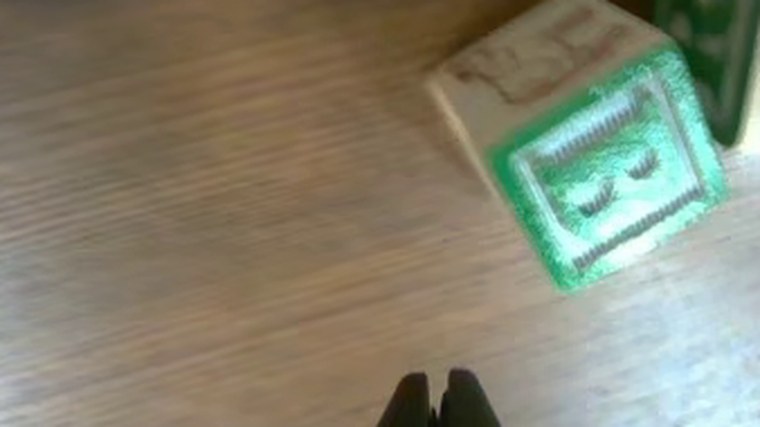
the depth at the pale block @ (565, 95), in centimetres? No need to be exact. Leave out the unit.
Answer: 10
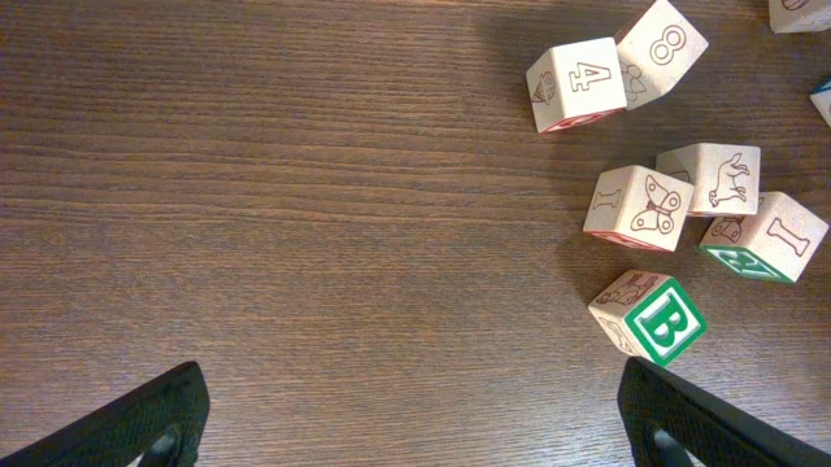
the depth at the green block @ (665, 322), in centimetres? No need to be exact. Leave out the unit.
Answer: 18
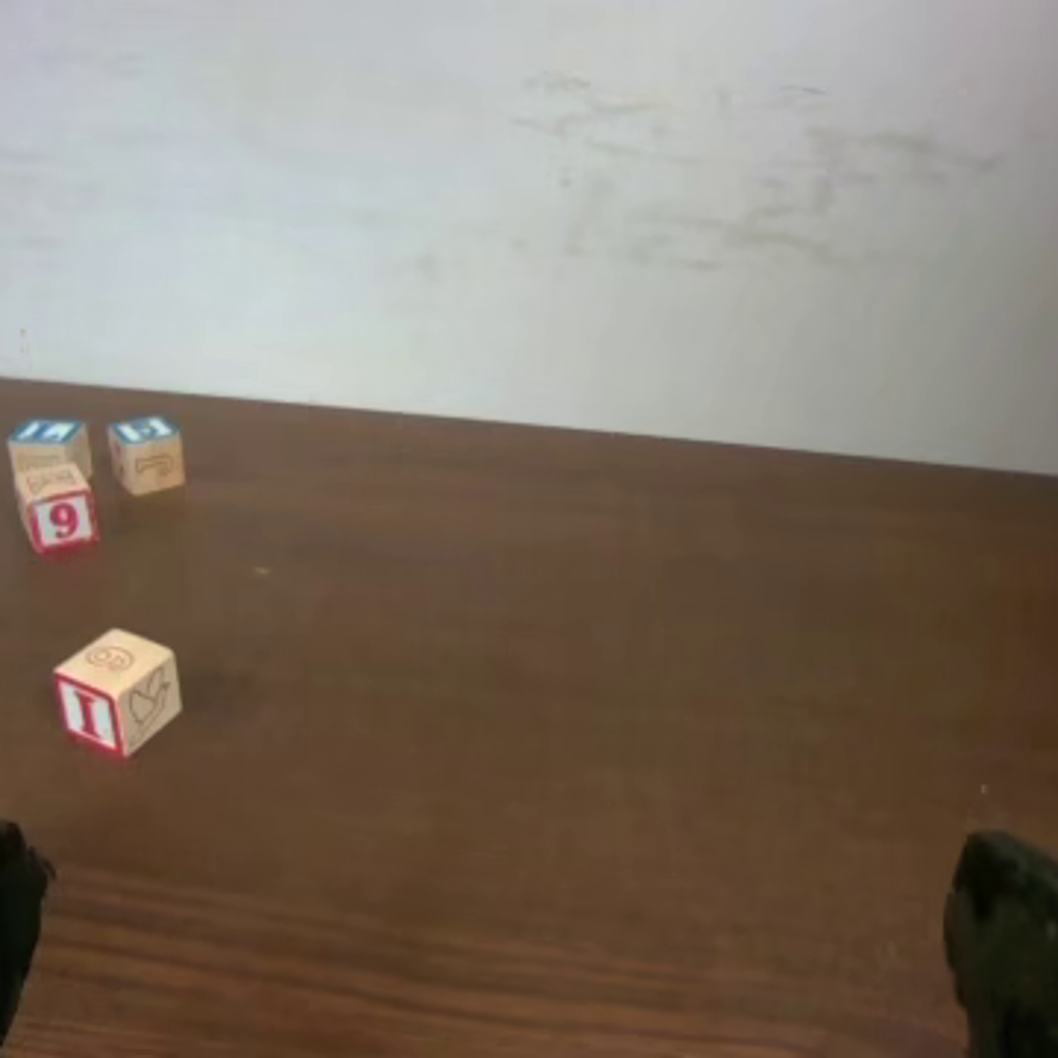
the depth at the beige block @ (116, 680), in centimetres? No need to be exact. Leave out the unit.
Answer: 33
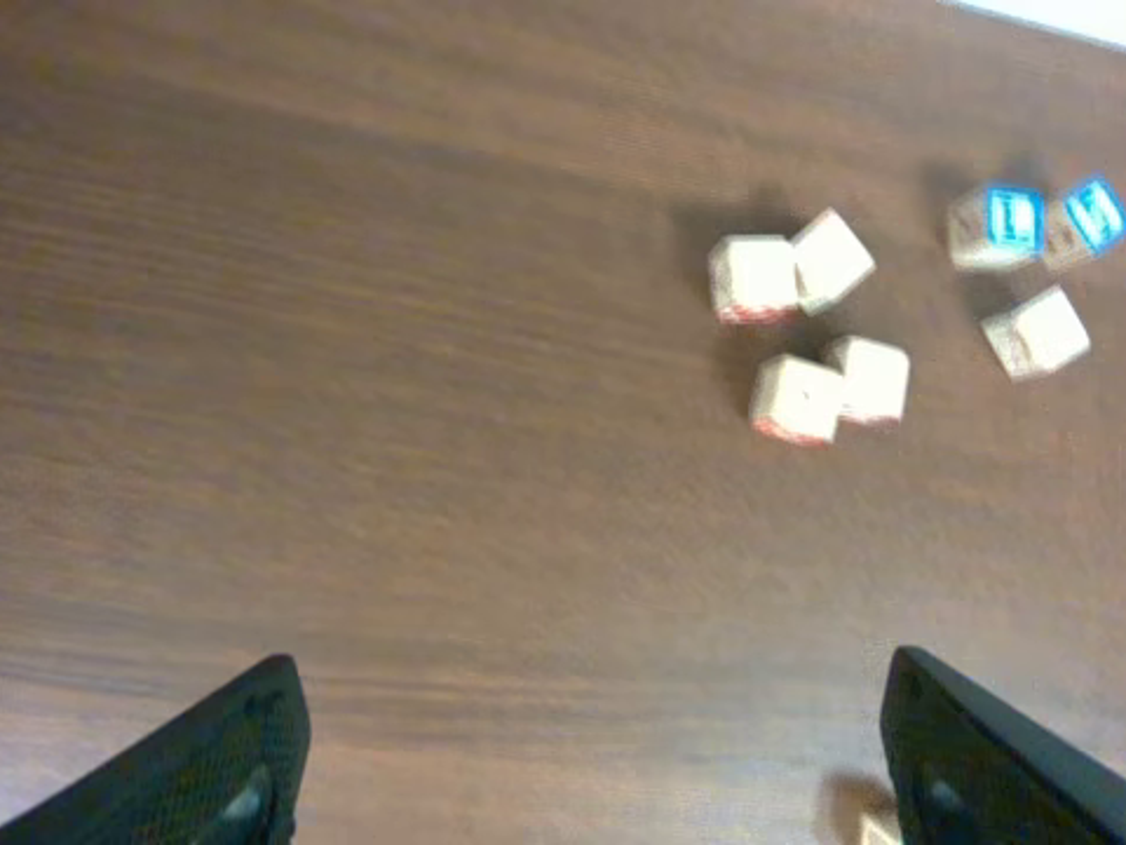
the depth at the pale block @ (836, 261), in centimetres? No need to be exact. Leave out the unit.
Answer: 36
